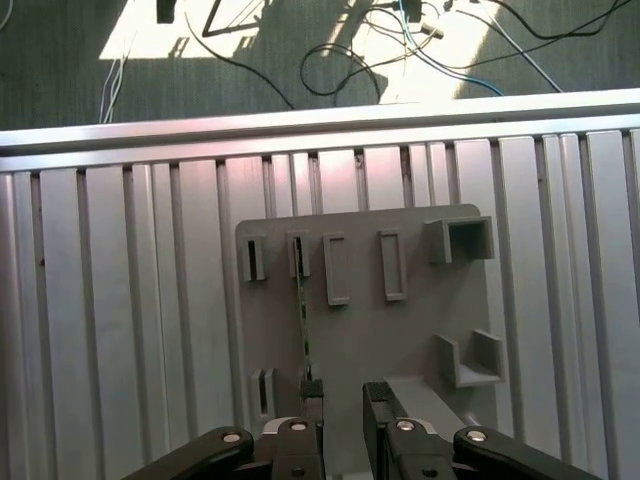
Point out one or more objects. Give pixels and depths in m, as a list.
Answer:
- tray (360, 341): 0.328 m

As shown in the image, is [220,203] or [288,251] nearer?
[288,251]

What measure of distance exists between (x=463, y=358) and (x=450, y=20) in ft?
3.96

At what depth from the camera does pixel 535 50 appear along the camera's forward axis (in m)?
1.21

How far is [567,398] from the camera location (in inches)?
13.27

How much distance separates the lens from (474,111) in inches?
13.42

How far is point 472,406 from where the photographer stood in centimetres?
32.8

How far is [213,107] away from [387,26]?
1.910 feet

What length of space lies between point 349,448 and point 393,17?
48.97 inches

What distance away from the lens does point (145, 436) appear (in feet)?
1.09

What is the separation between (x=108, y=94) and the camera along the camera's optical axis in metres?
1.18

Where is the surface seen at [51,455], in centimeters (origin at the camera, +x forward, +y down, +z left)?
(33.0, 17.6, 22.5)

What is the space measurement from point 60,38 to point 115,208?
1.20m

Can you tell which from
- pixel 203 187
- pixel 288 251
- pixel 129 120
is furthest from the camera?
pixel 129 120

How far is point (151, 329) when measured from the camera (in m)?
0.33

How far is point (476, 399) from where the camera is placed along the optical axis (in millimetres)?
328

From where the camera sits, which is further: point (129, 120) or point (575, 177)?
point (129, 120)

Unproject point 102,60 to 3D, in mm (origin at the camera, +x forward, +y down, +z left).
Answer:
(1179, -558, 649)
